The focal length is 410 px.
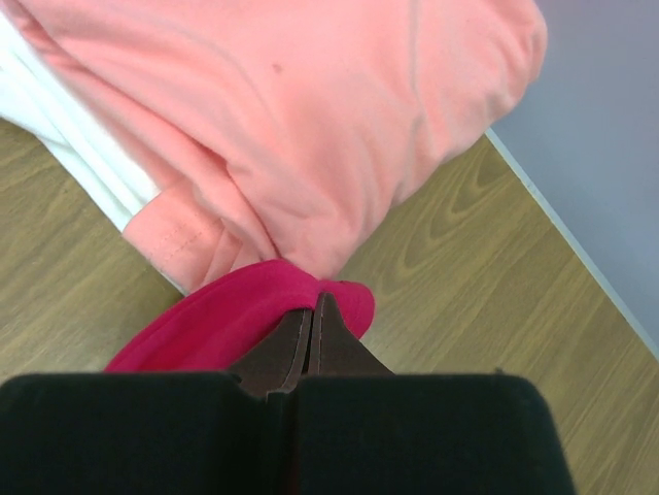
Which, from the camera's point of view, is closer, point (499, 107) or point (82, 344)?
point (82, 344)

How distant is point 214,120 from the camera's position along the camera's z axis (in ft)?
0.492

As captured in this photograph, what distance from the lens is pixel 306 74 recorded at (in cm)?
16.9

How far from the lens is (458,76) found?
19.7 cm

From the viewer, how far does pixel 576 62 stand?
24.4 cm

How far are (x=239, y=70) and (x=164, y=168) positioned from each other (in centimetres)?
5.1

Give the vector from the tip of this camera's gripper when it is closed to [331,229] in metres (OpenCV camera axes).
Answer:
(0.006, -0.028, 0.011)

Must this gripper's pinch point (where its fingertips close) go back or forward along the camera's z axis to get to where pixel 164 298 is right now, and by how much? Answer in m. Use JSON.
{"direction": "forward", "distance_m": 0.055}

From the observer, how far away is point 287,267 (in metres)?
0.145

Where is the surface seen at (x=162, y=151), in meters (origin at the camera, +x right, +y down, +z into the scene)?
(-0.063, -0.036, 0.148)

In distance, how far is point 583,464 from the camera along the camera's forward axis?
27.8 centimetres

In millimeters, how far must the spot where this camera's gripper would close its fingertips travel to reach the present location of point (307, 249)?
22

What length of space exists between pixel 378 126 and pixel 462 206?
0.116m

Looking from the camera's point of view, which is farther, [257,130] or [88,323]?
[88,323]

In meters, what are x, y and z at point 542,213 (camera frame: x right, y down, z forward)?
(0.148, -0.025, 0.283)

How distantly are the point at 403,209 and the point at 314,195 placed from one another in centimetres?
10.5

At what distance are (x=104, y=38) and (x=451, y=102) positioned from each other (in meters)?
0.151

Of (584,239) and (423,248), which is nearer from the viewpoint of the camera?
(423,248)

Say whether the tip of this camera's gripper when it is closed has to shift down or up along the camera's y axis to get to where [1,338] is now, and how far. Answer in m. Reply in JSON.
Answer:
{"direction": "down", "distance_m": 0.021}

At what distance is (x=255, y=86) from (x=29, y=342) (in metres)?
0.156

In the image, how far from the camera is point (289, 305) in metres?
0.129

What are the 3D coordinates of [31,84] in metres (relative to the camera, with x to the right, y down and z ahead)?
(-0.126, -0.069, 0.168)

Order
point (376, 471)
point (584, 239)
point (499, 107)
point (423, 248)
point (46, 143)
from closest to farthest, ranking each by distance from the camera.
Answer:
point (376, 471)
point (46, 143)
point (499, 107)
point (423, 248)
point (584, 239)

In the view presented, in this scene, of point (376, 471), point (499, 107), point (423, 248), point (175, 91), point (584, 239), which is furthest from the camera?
point (584, 239)

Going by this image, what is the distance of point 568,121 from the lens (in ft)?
0.895

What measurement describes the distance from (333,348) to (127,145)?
13.5cm

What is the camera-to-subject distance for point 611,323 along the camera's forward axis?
296 mm
